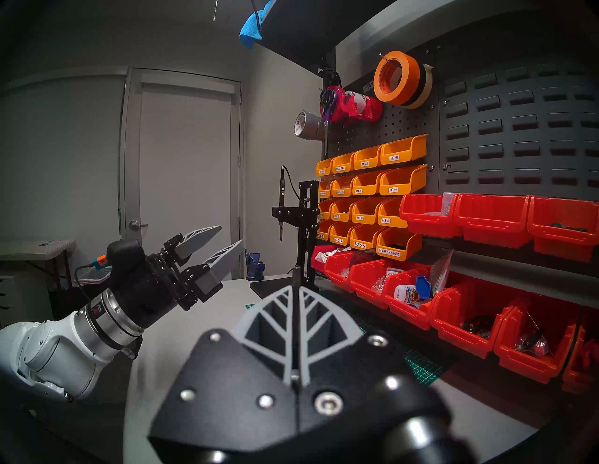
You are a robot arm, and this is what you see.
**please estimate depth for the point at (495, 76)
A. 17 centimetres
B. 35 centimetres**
B. 35 centimetres

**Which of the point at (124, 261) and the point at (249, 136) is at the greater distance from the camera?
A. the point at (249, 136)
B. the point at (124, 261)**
A. the point at (249, 136)

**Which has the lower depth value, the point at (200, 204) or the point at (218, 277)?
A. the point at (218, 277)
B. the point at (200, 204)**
A. the point at (218, 277)

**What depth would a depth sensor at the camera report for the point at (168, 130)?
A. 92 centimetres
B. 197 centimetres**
B. 197 centimetres

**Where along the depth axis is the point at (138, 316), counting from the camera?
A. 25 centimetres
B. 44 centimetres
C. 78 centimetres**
A. 25 centimetres

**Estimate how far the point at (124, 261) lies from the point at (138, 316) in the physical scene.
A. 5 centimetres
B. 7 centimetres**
B. 7 centimetres

